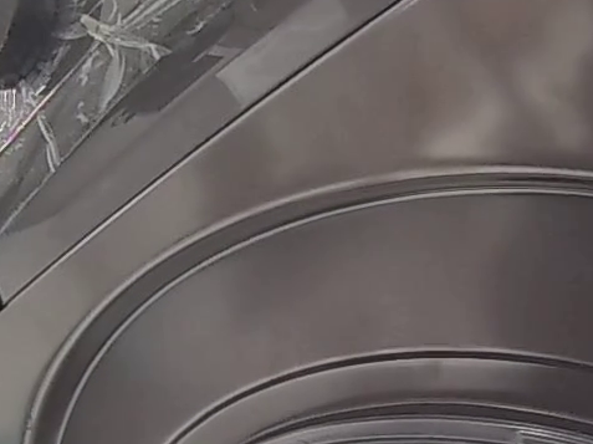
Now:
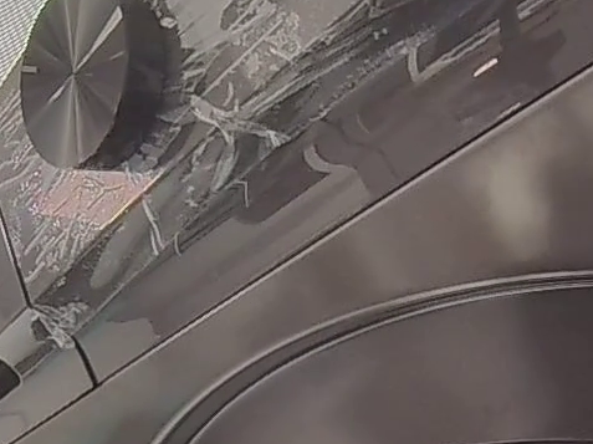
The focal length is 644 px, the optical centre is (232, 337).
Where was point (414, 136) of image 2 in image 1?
[280, 44]
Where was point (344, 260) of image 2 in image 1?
[231, 162]
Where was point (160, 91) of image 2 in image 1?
[55, 11]
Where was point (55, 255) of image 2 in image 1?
out of view
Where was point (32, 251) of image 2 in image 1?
out of view
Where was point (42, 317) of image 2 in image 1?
out of view
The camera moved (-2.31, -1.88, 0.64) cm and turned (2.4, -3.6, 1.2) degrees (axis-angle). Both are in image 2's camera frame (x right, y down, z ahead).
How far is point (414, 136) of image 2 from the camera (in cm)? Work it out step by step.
Same point in image 1: (280, 44)
Lens distortion: too large to triangulate
Depth by eye ≈ 14.6 cm
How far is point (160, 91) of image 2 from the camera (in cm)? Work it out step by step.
Same point in image 1: (55, 11)
Lens distortion: too large to triangulate
Depth by eye ≈ 17.7 cm
